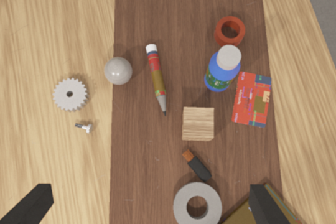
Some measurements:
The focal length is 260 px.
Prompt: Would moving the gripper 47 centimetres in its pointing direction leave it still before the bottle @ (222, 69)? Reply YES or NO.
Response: NO.

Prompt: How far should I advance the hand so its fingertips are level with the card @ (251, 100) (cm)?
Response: 32 centimetres.

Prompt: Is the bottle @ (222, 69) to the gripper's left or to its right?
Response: Right.

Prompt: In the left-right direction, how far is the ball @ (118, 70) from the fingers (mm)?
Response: 77 millimetres to the left.

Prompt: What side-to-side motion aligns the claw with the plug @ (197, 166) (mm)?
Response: 41 millimetres to the right.

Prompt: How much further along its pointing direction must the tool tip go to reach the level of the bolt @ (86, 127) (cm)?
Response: 28 centimetres.

